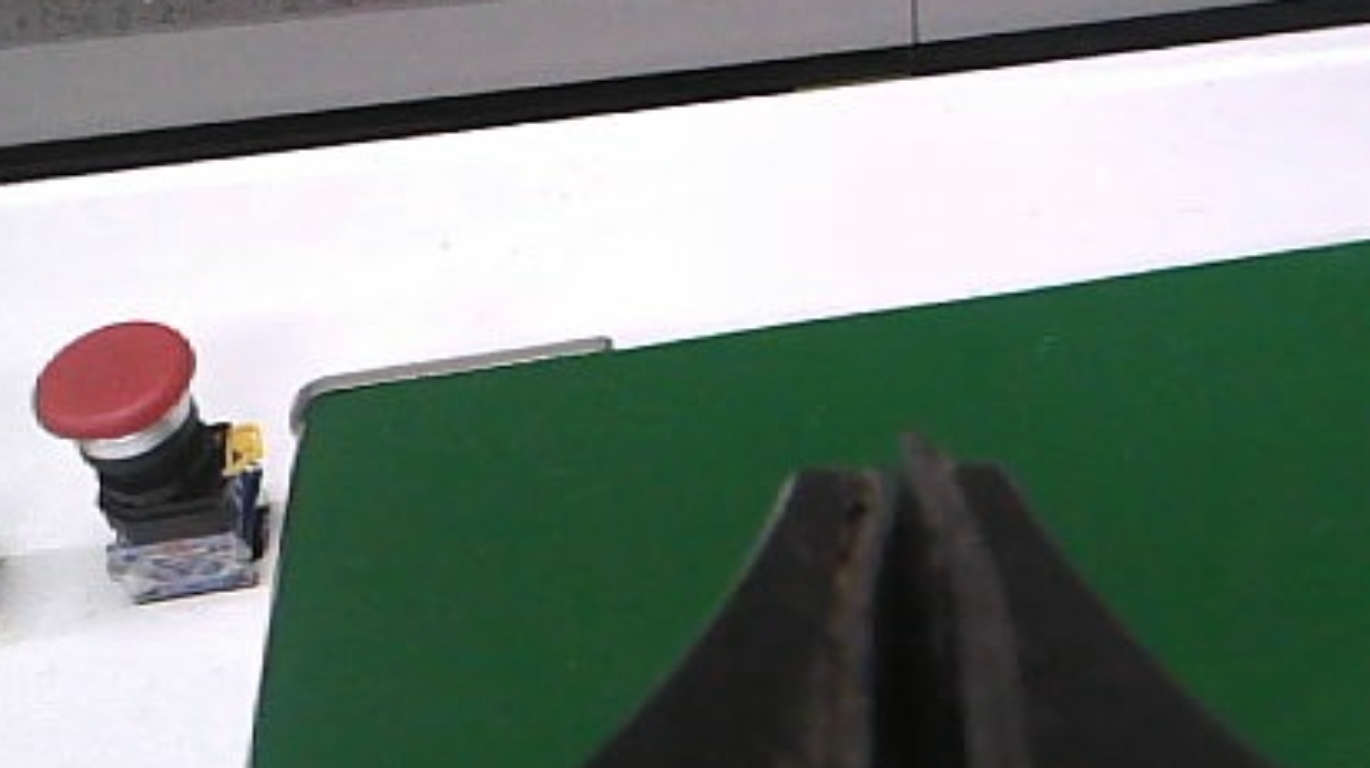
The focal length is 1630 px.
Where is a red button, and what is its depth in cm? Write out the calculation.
Pixel: (121, 374)
Opposite edges: (38, 380), (191, 380)
Apparent size = 191 - 38 = 153 px
Real size ≈ 3.7 cm
Distance from the camera = focal length · real size / apparent size = 1630 · 3.7 / 153 = 39.4 cm
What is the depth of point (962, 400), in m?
0.397
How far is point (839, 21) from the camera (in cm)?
59.4
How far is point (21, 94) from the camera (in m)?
0.569
